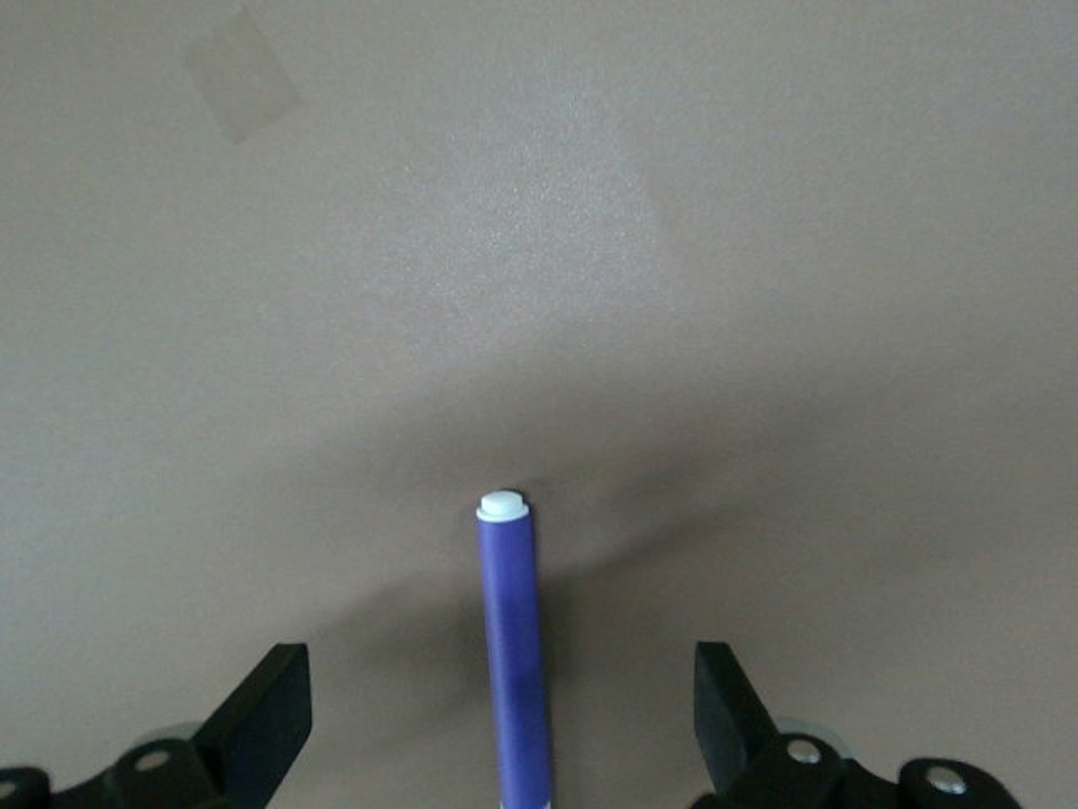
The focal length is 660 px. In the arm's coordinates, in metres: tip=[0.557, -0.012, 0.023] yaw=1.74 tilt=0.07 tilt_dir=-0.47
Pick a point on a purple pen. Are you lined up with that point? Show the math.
Purple pen: at (502, 521)
Where the gripper would land: (511, 619)
Offset right in the image ≈ -0.001 m
Offset up in the image ≈ 0.029 m
Image right, in the arm's axes = (cos(yaw), sin(yaw)) = (cos(1.74), sin(1.74)) = (-0.168, 0.986)
Image up, in the arm's axes = (-sin(yaw), cos(yaw)) = (-0.986, -0.168)
Move = offset right * image right + offset up * image up = -0.001 * (-0.168, 0.986) + 0.029 * (-0.986, -0.168) = (-0.028, -0.006) m
Target = tip + move = (0.557, -0.012) + (-0.028, -0.006) = (0.529, -0.018) m
Distance to move = sqrt((-0.028)^2 + (-0.006)^2) = 0.029 m
Lined up (within 0.02 m)? 0.029 >= 0.02, so no
